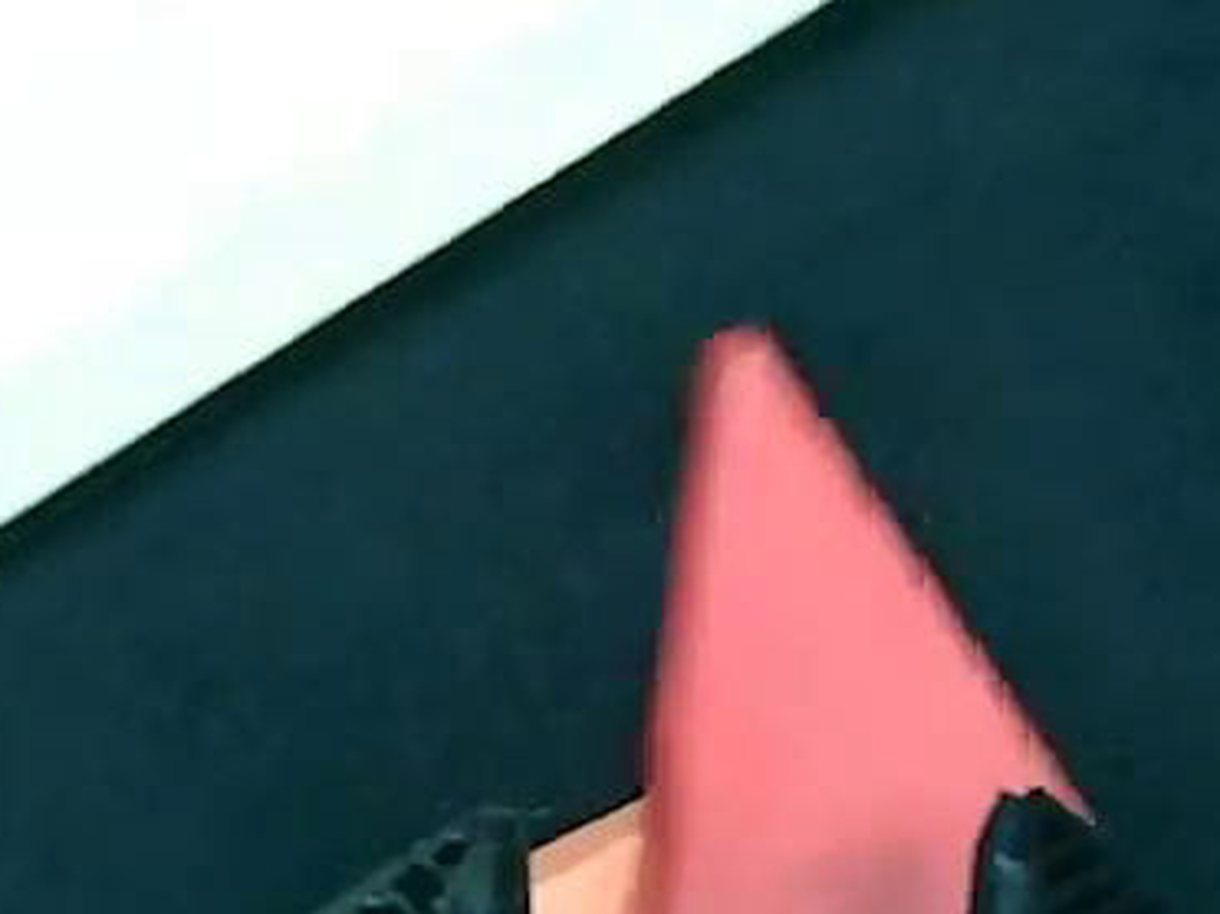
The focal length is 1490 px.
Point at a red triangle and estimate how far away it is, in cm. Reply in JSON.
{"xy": [840, 738], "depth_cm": 15.0}
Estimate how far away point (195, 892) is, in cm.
15.9
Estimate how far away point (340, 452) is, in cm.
14.0
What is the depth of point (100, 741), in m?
0.151
